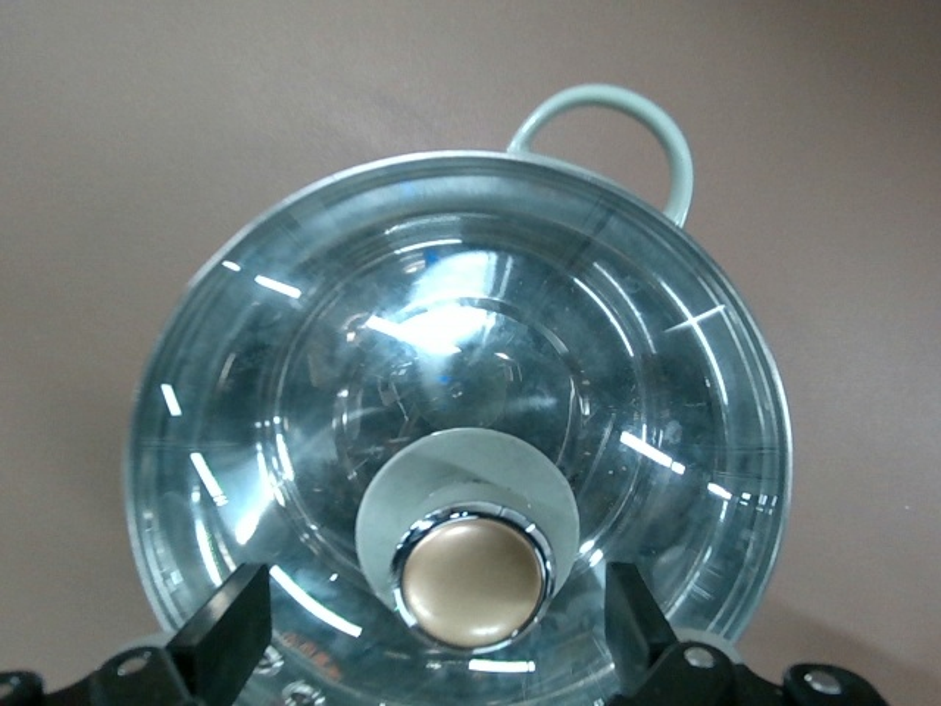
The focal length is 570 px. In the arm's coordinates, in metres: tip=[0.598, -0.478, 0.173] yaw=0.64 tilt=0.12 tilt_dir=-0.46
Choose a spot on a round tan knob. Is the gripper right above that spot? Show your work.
Round tan knob: pixel (471, 578)
Spot straight below the gripper: (439, 574)
Gap right in the image ≈ 0.009 m
Gap up in the image ≈ 0.007 m
Image right, in the arm's axes = (cos(yaw), sin(yaw)) = (cos(0.64), sin(0.64)) = (0.802, 0.597)
Image up, in the arm's axes = (-sin(yaw), cos(yaw)) = (-0.597, 0.802)
Move = gap right · image right + gap up · image up = 0.009 · (0.802, 0.597) + 0.007 · (-0.597, 0.802) = (0.003, 0.011) m
Target = tip + move = (0.598, -0.478) + (0.003, 0.011) = (0.601, -0.467) m
Distance to move = √(0.003² + 0.011²) = 0.011 m
Lined up (within 0.02 m)? 0.011 < 0.02, so yes
